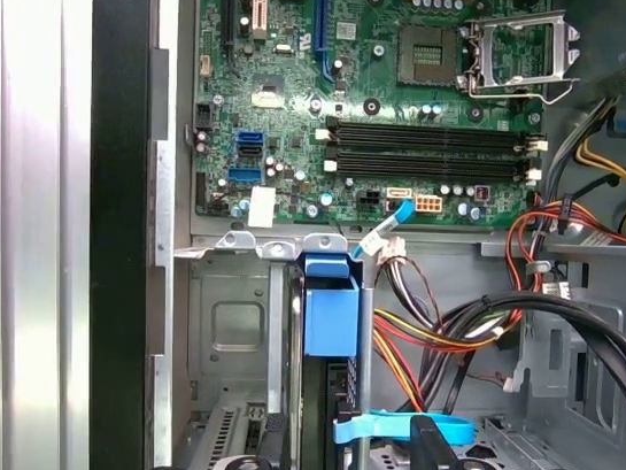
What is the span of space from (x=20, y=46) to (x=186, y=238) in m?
0.182

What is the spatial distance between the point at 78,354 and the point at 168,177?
0.228 meters

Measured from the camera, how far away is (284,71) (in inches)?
12.49

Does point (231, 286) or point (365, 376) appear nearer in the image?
point (365, 376)

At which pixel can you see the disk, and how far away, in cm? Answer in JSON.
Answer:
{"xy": [323, 437], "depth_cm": 18.0}

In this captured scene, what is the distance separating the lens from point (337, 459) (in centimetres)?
18.1

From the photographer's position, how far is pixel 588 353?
13.08 inches

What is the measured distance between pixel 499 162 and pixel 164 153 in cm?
24.3

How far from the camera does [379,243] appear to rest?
273mm

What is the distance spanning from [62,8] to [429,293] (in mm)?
329

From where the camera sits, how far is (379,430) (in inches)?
6.71

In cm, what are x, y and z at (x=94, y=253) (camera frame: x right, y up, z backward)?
(-7.4, -0.6, -15.5)

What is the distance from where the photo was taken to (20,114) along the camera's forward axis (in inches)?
12.76

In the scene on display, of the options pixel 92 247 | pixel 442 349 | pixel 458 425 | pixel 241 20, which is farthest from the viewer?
pixel 241 20

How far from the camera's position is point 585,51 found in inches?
11.68

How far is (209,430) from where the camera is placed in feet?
0.901

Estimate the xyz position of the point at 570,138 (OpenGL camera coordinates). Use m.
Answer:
(0.185, 0.069, -0.324)

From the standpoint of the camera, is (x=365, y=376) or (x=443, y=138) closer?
(x=365, y=376)
